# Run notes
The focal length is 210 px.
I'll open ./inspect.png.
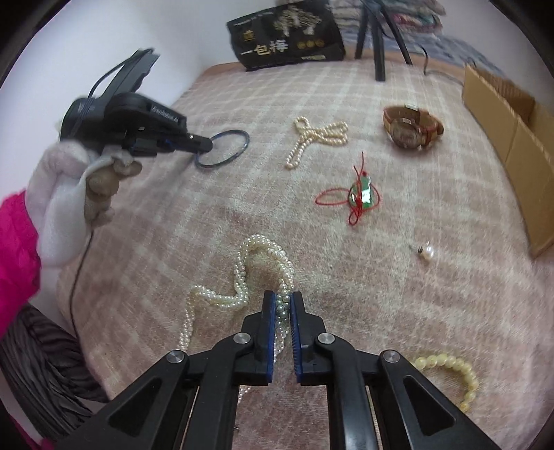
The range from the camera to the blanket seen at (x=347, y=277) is 13 centimetres.
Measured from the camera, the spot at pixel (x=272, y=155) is 21 centimetres away.
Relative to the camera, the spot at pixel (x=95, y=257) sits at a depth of 24 centimetres.
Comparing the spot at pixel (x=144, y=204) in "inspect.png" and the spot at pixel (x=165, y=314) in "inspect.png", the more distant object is the spot at pixel (x=144, y=204) in "inspect.png".
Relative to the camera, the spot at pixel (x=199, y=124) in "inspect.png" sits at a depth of 31 centimetres.
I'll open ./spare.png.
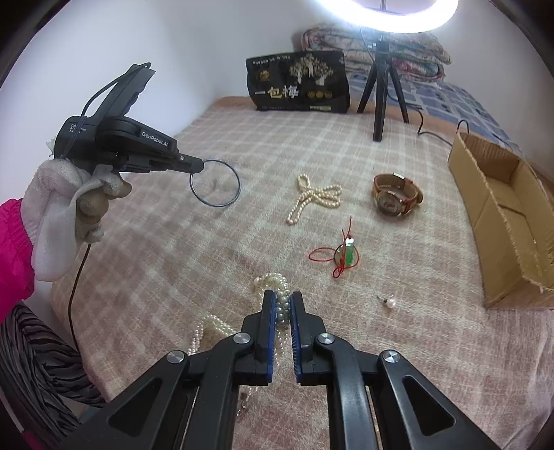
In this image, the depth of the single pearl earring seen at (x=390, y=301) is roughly 16 centimetres.
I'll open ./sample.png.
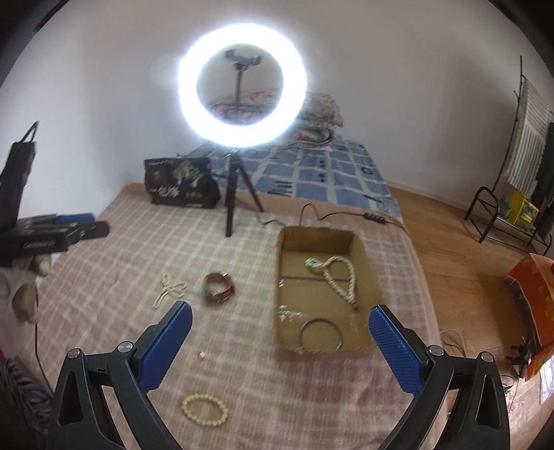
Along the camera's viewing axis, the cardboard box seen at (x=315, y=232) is 45 centimetres out.
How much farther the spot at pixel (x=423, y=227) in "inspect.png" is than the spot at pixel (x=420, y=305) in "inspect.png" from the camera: 2 centimetres.
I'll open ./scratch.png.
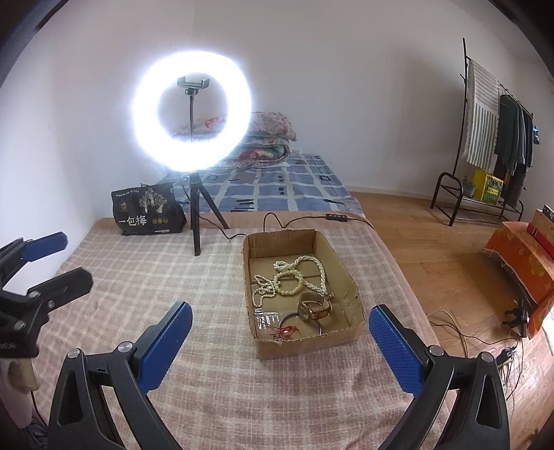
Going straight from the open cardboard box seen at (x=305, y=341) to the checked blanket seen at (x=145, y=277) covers 38 centimetres.
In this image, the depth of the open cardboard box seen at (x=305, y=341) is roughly 25 centimetres.
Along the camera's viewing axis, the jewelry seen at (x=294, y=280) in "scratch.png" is 42 centimetres out.
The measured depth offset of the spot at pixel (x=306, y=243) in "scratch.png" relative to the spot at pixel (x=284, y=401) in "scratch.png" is 28 centimetres.
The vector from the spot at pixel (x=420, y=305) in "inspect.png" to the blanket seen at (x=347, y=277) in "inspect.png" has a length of 5 centimetres.
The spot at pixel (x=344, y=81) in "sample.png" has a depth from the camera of 125 centimetres.
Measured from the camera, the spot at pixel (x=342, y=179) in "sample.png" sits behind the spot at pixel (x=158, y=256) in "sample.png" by 41 centimetres.
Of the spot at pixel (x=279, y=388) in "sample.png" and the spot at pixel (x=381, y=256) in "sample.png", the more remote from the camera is the spot at pixel (x=381, y=256) in "sample.png".
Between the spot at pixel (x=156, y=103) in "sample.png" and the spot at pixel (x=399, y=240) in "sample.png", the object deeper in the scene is the spot at pixel (x=156, y=103) in "sample.png".
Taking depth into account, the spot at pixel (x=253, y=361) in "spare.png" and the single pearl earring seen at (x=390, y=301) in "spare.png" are 14 centimetres apart.
